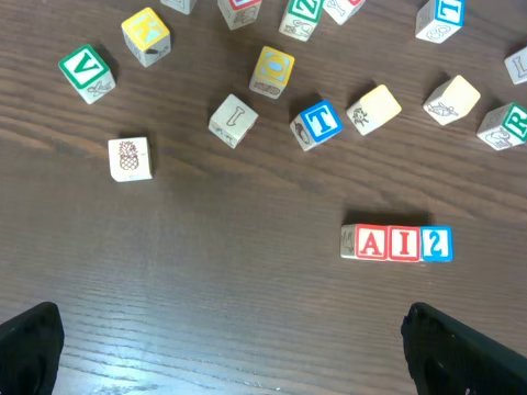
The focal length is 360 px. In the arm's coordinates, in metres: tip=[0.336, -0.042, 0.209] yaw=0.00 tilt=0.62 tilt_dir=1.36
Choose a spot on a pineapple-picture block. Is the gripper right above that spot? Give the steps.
Pineapple-picture block: pixel (129, 149)
Where the gripper would land: (190, 274)
Error right in the picture: about -0.053 m
Error up in the picture: about 0.098 m
Picture right, in the arm's axes = (cos(yaw), sin(yaw)) = (cos(0.00), sin(0.00)) = (1.000, 0.000)
Picture up, in the arm's axes = (-sin(yaw), cos(yaw)) = (0.000, 1.000)
Move = error right * picture right + error up * picture up = -0.053 * (1.000, 0.000) + 0.098 * (0.000, 1.000) = (-0.053, 0.098) m
Target = tip + move = (0.336, -0.042) + (-0.053, 0.098) = (0.283, 0.056) m
Distance to move = sqrt((-0.053)^2 + 0.098^2) = 0.111 m
Lined up (within 0.02 m)? 0.111 >= 0.02, so no
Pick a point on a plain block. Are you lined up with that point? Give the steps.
Plain block: pixel (450, 103)
Where the gripper would land: (190, 274)
Error right in the picture: about 0.234 m
Error up in the picture: about 0.158 m
Picture right, in the arm's axes = (cos(yaw), sin(yaw)) = (cos(0.00), sin(0.00)) = (1.000, 0.000)
Picture up, in the arm's axes = (-sin(yaw), cos(yaw)) = (0.000, 1.000)
Move = error right * picture right + error up * picture up = 0.234 * (1.000, 0.000) + 0.158 * (0.000, 1.000) = (0.234, 0.158) m
Target = tip + move = (0.336, -0.042) + (0.234, 0.158) = (0.570, 0.116) m
Distance to move = sqrt(0.234^2 + 0.158^2) = 0.282 m
Lined up (within 0.02 m)? 0.282 >= 0.02, so no
